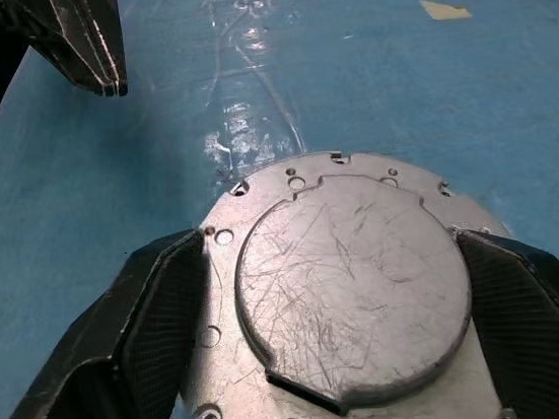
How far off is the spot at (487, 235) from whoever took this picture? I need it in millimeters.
The distance between the lens and the spot at (487, 235) is 92 millimeters.
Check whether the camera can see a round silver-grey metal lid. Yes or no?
Yes.
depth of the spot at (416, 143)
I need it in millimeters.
Relative to the camera, the spot at (416, 143) sits at a depth of 190 millimeters.
